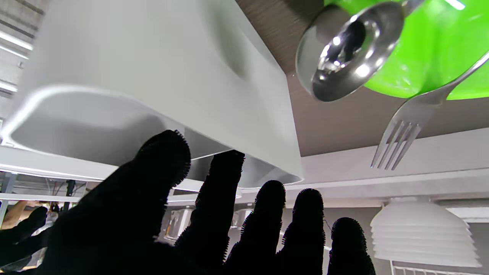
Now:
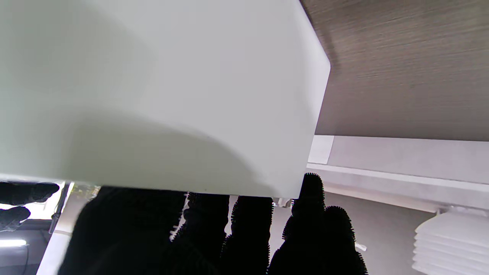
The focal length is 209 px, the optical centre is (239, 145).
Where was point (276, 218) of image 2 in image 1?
hidden
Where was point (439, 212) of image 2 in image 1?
[383, 205]
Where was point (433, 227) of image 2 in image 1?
[382, 219]
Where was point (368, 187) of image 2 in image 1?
[329, 196]
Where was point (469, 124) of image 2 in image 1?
[381, 133]
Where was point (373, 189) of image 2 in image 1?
[333, 197]
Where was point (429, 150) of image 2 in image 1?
[366, 156]
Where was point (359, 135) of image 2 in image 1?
[313, 153]
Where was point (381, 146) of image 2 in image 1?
[331, 160]
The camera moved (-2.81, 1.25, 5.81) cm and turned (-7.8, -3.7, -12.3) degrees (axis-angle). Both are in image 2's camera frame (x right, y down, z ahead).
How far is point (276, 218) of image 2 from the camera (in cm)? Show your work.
Match in image 1: hidden, so can't triangulate
Estimated depth ~ 36.5 cm
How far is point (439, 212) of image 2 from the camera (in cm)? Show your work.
Match in image 1: (383, 205)
Lens distortion: small
Corrected for the turn = (383, 205) rotated by (7.8, 3.7, 12.3) degrees = (384, 208)
Parallax in x = 384 - 439 = -55 px
Pixels from centre = 384 - 239 = 145 px
Depth = (focal length * move right - pixels from centre * move ahead) / parallax = (209 * (-2.81) - 145 * 5.81) / (-55) = (-587.29 - 842.45) / (-55) = -1429.74 / (-55) = 26.0 cm
